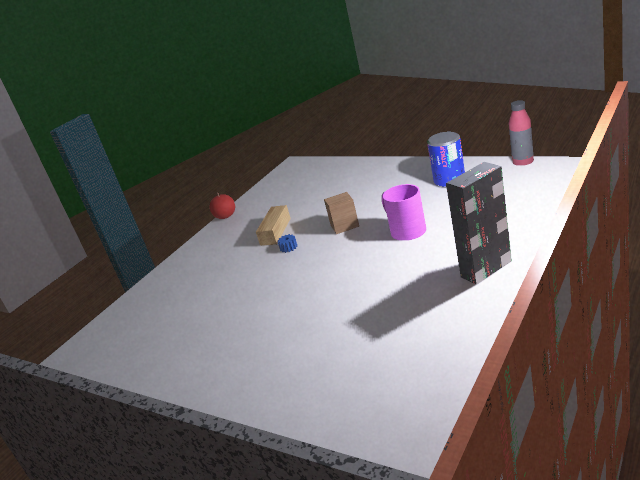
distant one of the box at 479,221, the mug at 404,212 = The mug
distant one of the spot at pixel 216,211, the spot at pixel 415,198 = The spot at pixel 216,211
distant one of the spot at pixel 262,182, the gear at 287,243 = The spot at pixel 262,182
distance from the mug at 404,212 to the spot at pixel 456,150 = 0.8 ft
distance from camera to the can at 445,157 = 4.7 ft
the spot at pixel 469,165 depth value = 5.1 ft
